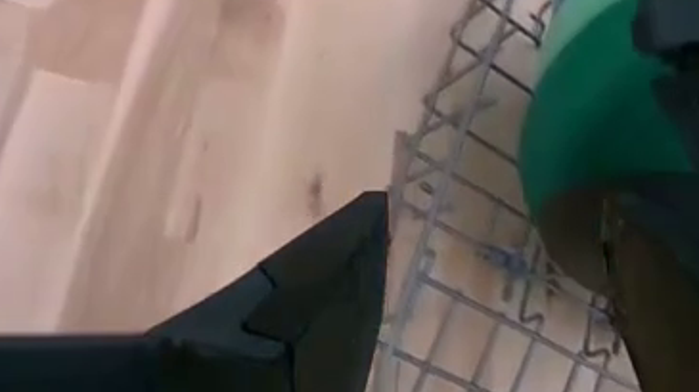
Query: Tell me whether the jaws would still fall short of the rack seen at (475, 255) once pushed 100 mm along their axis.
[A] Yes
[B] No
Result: A
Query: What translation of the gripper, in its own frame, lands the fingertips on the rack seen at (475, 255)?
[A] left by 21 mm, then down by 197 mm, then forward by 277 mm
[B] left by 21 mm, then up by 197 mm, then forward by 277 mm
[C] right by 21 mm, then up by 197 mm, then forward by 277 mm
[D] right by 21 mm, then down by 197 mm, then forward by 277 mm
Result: D
